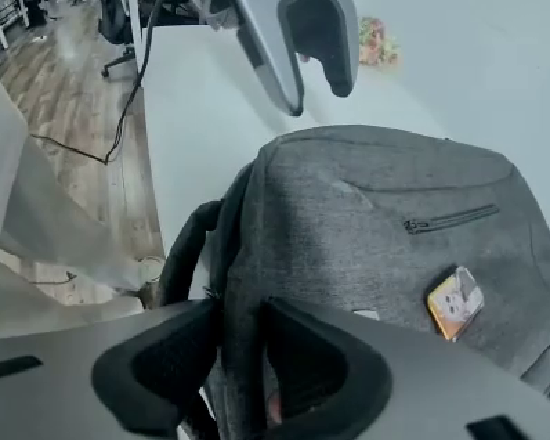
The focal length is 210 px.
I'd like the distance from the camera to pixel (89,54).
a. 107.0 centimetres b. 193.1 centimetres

a

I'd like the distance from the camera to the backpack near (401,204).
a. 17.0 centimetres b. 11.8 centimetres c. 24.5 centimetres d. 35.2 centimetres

a

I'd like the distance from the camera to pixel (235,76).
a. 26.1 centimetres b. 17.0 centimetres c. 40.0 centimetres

a

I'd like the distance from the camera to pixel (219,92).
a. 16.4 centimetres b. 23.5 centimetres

b

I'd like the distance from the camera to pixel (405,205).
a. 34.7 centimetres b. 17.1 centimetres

b

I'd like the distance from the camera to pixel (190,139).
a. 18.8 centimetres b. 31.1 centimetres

a

